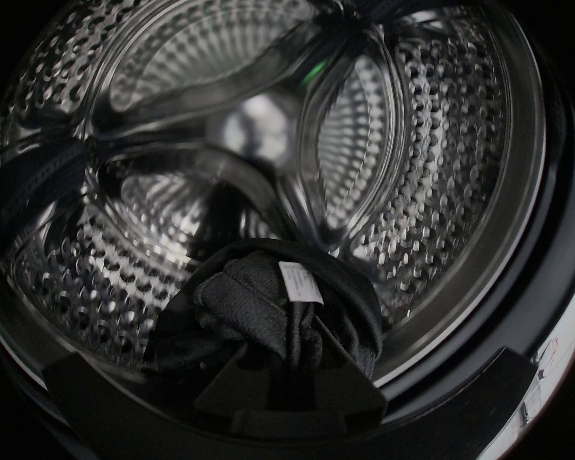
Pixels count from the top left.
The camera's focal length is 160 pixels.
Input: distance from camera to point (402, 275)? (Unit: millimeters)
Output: 194
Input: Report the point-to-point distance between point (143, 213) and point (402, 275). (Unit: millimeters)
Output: 386
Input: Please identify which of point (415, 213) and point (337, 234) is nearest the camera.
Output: point (415, 213)
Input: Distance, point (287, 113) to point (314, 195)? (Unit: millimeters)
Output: 117
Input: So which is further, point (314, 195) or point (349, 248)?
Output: point (349, 248)
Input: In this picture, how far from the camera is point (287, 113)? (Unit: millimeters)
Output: 152
